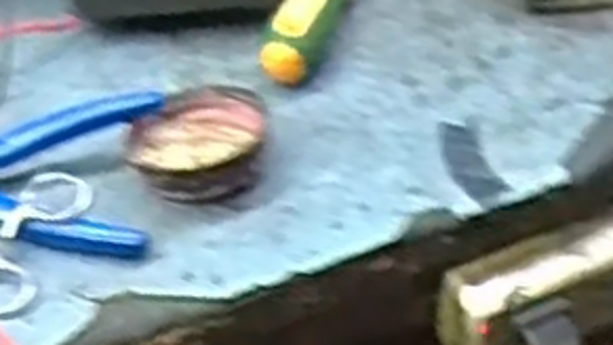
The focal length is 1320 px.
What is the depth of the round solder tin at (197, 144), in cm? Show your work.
Edge pixels: (126, 141), (266, 141)
True size ≈ 6.1 cm
Apparent size = 266 − 126 = 140 px
Depth = focal length × true size ÷ apparent size = 1320 × 6.1 ÷ 140 = 57.5 cm
